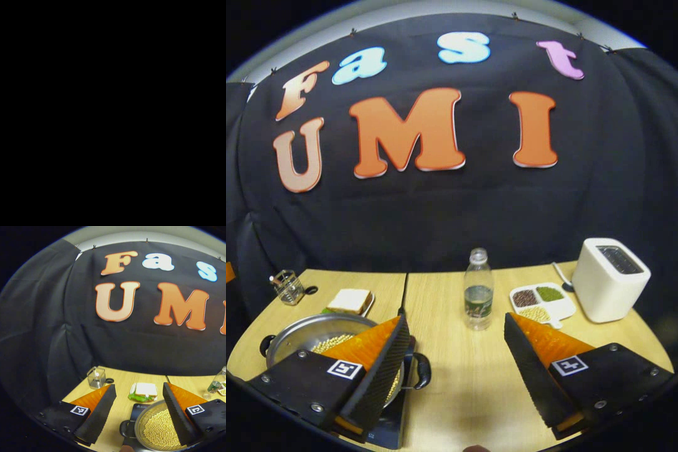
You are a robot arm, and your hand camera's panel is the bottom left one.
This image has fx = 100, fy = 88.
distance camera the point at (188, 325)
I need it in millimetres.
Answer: 513 millimetres
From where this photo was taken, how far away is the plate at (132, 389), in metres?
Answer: 0.458 metres
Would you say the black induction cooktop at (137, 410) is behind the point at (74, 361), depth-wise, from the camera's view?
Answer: No
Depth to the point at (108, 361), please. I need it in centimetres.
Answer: 78.8 centimetres
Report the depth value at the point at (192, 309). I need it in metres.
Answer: 0.478 metres
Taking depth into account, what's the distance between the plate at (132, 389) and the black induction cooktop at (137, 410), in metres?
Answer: 0.164 metres
